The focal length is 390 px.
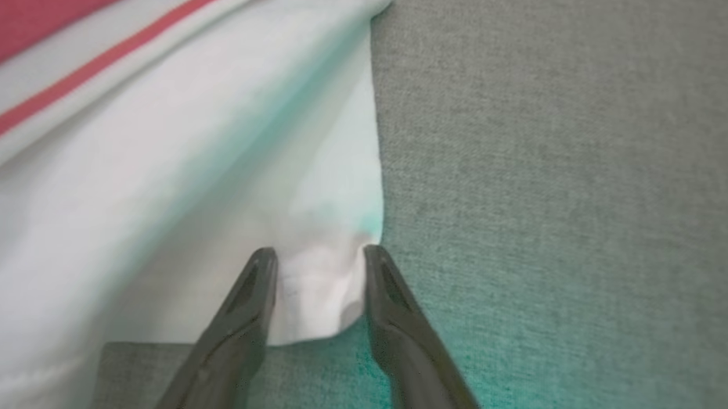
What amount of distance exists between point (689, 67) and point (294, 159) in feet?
0.47

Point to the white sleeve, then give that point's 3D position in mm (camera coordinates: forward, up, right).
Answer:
[124, 172], at (76, 7, -50)

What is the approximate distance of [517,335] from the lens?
0.10 m

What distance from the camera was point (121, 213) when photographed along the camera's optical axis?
0.07 metres

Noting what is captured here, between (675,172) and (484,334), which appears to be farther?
(675,172)

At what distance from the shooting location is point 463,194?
11.4cm

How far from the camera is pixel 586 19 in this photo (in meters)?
0.15

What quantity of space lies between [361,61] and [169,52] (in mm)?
59

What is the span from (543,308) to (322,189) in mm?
65

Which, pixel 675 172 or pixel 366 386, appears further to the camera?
pixel 675 172

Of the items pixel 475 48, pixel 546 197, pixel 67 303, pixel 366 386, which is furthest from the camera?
pixel 475 48

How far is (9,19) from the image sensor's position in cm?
7.5

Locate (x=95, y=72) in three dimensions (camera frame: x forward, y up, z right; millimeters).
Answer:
(83, 31, -61)

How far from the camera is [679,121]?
136 mm

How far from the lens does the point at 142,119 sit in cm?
8.3

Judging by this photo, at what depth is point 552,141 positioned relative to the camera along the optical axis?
12.5cm

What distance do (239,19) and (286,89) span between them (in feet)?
0.07

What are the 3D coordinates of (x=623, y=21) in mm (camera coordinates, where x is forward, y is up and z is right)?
(154, 67, 94)
